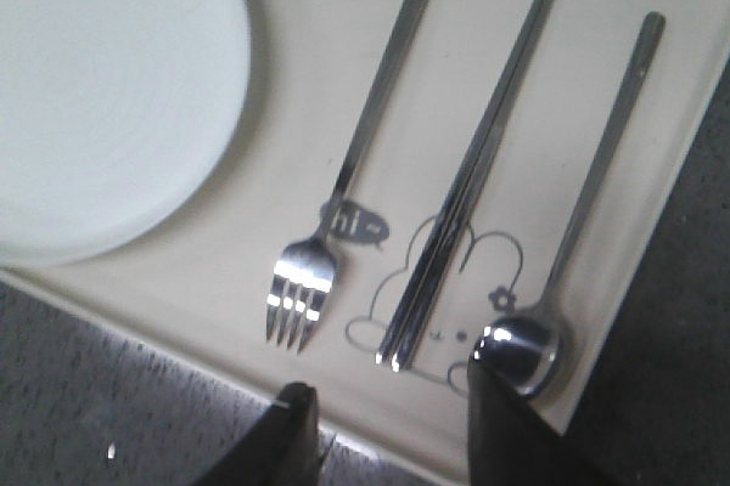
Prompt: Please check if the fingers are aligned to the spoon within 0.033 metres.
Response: no

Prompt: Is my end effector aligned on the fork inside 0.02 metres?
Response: no

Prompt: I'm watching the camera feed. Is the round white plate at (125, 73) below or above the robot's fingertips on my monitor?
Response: above

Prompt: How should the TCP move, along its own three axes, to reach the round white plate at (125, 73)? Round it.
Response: left by 0.12 metres, then up by 0.05 metres, then forward by 0.18 metres

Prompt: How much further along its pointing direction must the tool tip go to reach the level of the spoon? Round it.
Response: 0.11 metres

